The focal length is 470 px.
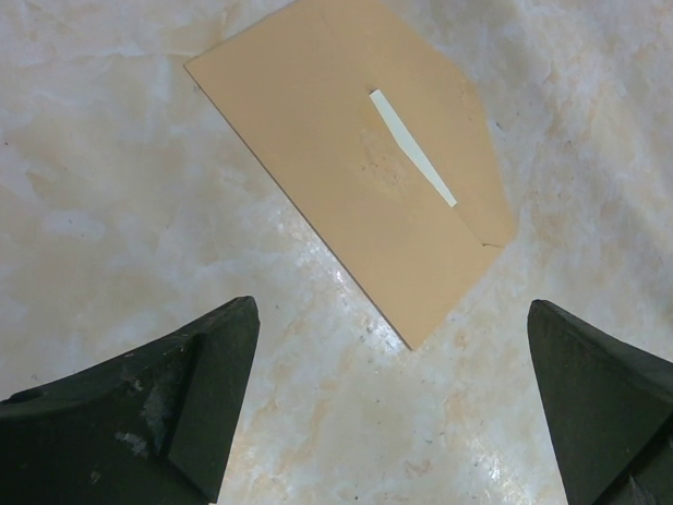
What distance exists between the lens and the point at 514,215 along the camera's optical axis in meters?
0.359

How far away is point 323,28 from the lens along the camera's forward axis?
304 millimetres

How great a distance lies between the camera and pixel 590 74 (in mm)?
413

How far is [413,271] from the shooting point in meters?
0.316

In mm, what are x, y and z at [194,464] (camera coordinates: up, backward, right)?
(-47, -108, -31)

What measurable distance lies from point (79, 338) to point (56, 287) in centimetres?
2.6

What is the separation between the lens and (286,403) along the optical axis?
0.275 m

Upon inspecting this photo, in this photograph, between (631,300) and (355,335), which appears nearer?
(355,335)

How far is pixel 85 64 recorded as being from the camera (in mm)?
249

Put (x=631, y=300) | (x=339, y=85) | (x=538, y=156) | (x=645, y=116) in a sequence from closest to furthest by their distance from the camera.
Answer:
(x=339, y=85)
(x=538, y=156)
(x=631, y=300)
(x=645, y=116)

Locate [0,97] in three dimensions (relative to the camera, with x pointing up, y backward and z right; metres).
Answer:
(0.072, -0.234, -0.154)

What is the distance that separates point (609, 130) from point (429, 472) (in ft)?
1.134

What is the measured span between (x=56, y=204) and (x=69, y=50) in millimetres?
77

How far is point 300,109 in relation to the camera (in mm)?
293

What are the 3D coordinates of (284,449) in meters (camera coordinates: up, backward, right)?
(-0.112, -0.272, -0.029)

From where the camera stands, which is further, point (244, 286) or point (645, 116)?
point (645, 116)

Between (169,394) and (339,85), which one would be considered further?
(339,85)

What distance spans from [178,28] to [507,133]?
243mm

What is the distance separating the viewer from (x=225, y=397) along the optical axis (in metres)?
0.125

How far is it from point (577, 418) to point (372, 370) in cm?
20.1

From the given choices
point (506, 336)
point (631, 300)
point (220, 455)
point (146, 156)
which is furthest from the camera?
point (631, 300)

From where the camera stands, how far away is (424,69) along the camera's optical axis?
0.332m

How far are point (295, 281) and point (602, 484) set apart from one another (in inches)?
8.28
